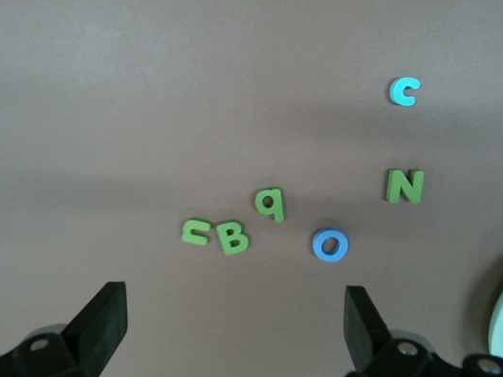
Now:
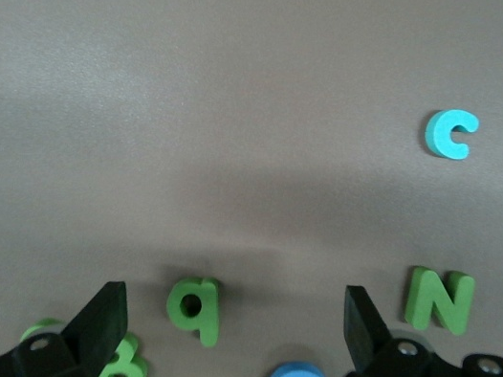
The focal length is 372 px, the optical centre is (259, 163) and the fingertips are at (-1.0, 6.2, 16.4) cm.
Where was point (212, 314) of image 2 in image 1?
[279, 205]
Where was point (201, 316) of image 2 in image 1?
[274, 206]
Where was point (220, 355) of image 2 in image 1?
[286, 226]
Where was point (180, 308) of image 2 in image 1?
[262, 203]
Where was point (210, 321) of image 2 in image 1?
[279, 209]
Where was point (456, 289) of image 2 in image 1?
[413, 178]
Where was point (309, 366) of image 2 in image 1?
[334, 228]
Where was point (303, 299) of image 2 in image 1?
[328, 192]
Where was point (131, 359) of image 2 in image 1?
[240, 232]
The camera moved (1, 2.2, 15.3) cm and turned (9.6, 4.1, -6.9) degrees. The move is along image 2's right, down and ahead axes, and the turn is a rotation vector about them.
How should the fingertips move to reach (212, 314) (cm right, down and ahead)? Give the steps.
In image 1: (279, 205)
Lens distortion: small
With the camera's turn undone = (279, 205) rotated by (-9.6, -4.1, 6.9) degrees = (243, 270)
Shift in y = 270 − 314 = -44 px
Pixels from centre = 270 − 163 = 107 px
Depth = (focal length × move down − pixels from centre × move ahead) / shift = (372 × 2.2 − 107 × 15.3) / (-44) = (818.4 − 1637.1) / (-44) = -818.7 / (-44) = 18.6 cm
Right of the camera = (x − centre x) × depth / focal length = (212 − 259) × 18.6 / 372 = -2.4 cm
Down from the camera = (y − centre y) × depth / focal length = (314 − 163) × 18.6 / 372 = 7.6 cm
Offset = (right, down, depth) − fingertips = (-2.4, 7.6, 18.6) − (-1.0, 6.2, 16.4) = (-1.4, 1.4, 2.2) cm
If I closed now, would that point be between the fingertips? no
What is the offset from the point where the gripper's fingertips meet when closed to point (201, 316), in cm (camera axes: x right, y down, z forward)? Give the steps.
In image 1: (274, 206)
Lens distortion: small
With the camera's turn undone = (274, 206) rotated by (-9.6, -4.1, 6.9) degrees = (238, 271)
Shift in y = 271 − 316 = -45 px
Pixels from centre = 271 − 163 = 108 px
Depth = (focal length × move down − pixels from centre × move ahead) / shift = (372 × 2.2 − 108 × 15.3) / (-45) = (818.4 − 1652.4) / (-45) = -834 / (-45) = 18.5 cm
Right of the camera = (x − centre x) × depth / focal length = (201 − 259) × 18.5 / 372 = -2.9 cm
Down from the camera = (y − centre y) × depth / focal length = (316 − 163) × 18.5 / 372 = 7.6 cm
Offset = (right, down, depth) − fingertips = (-2.9, 7.6, 18.5) − (-1.0, 6.2, 16.4) = (-1.9, 1.4, 2.1) cm
If I closed now, would that point be between the fingertips? no
